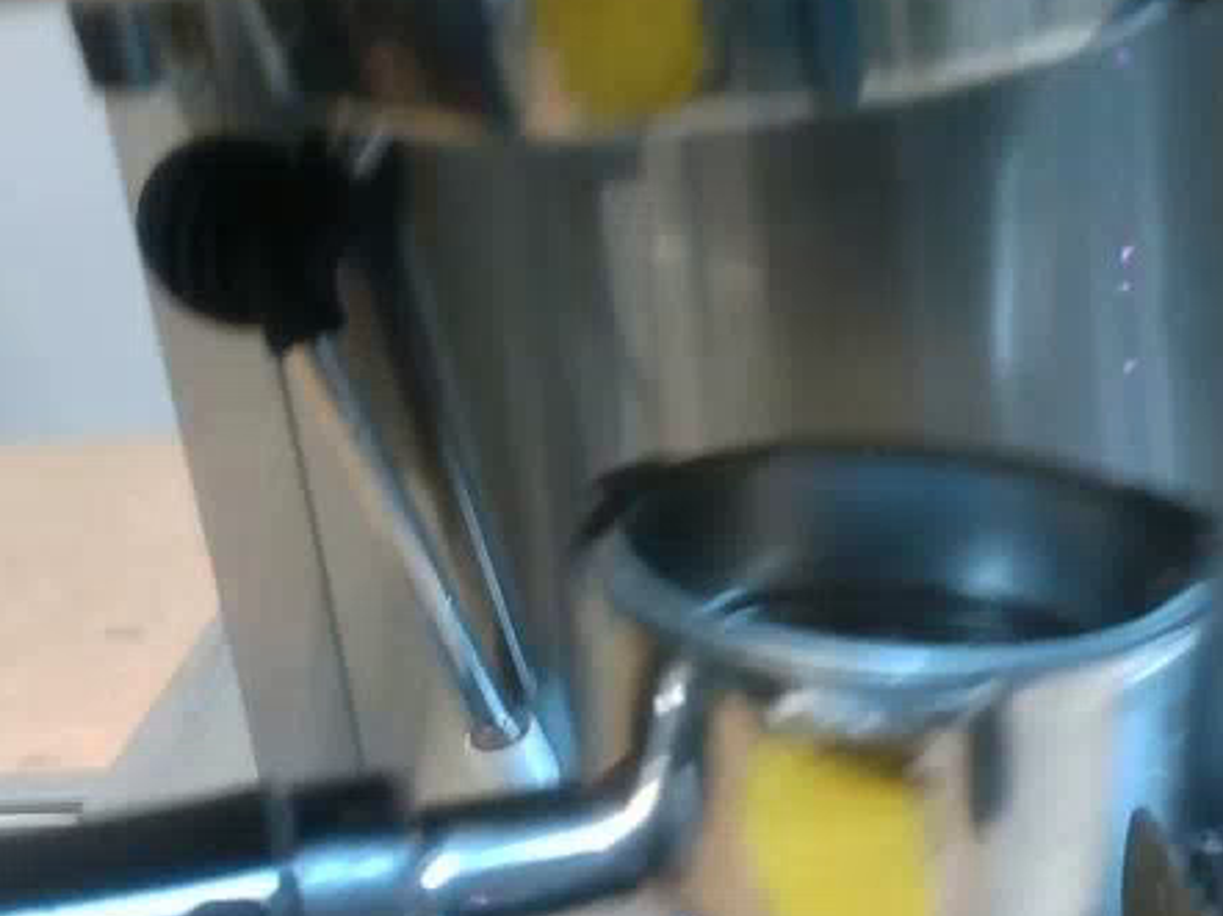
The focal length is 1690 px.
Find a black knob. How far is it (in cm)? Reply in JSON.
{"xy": [250, 231], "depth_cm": 22.6}
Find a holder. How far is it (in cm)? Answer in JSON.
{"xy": [939, 709], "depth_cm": 14.2}
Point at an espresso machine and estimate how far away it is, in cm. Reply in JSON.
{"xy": [1105, 294], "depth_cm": 23.6}
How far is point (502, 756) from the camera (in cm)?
26.4
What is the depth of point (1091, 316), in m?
0.237
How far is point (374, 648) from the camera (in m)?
0.274
